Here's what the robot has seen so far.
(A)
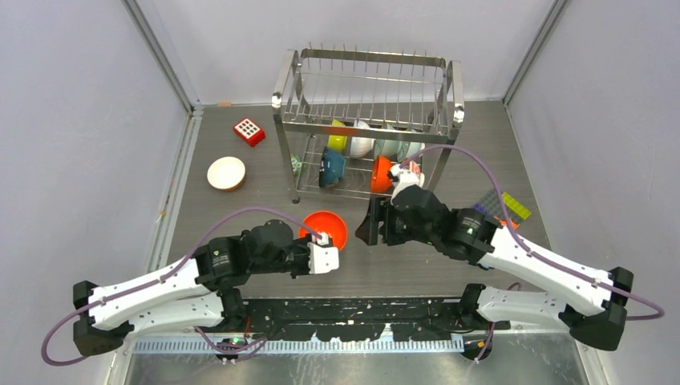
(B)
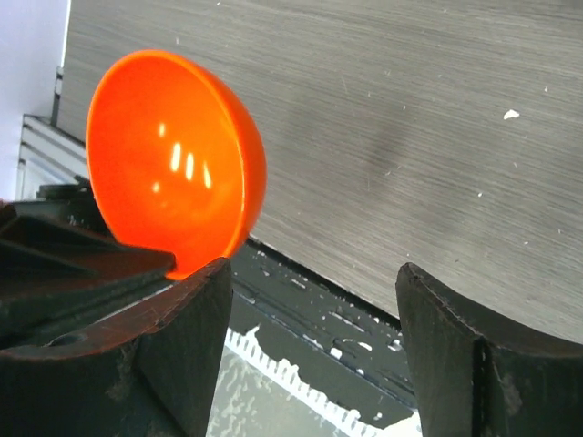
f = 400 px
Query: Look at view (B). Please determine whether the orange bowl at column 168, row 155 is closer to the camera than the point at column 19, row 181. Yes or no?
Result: yes
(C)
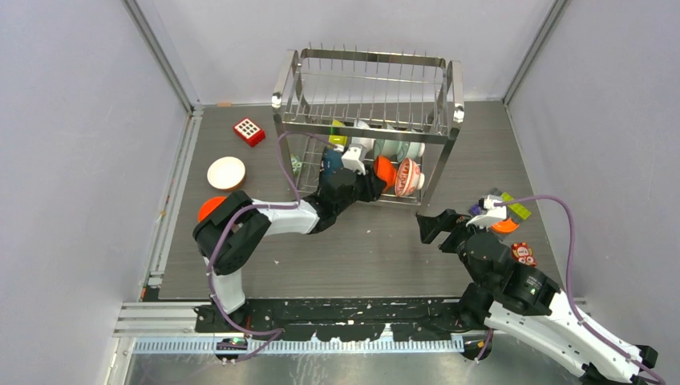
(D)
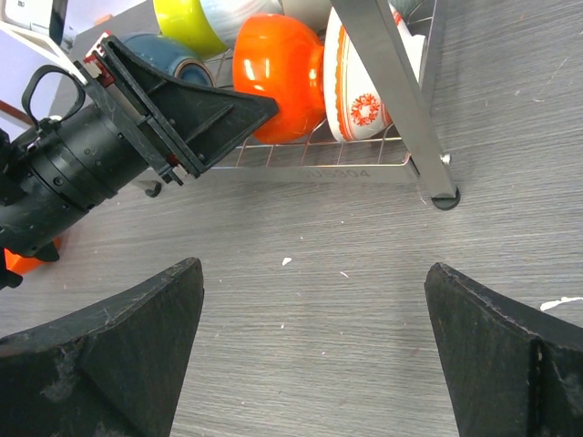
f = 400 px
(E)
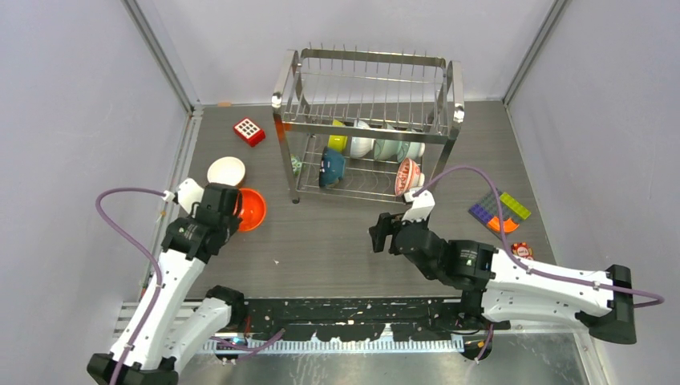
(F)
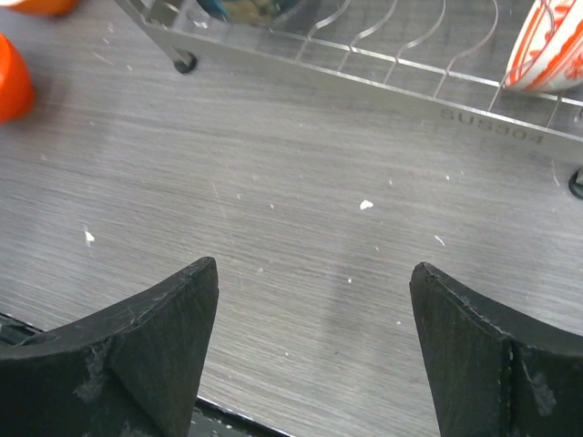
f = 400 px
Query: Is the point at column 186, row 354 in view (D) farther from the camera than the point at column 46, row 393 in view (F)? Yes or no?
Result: yes
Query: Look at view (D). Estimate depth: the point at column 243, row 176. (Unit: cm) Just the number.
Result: 36.9
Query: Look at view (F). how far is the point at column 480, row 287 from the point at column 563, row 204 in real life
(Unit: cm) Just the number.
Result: 8.5
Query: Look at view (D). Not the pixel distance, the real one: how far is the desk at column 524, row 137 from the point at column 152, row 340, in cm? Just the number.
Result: 31.8
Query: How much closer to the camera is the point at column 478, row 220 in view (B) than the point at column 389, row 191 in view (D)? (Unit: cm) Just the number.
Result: 5.6
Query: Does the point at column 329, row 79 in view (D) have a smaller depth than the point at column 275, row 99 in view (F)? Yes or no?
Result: yes
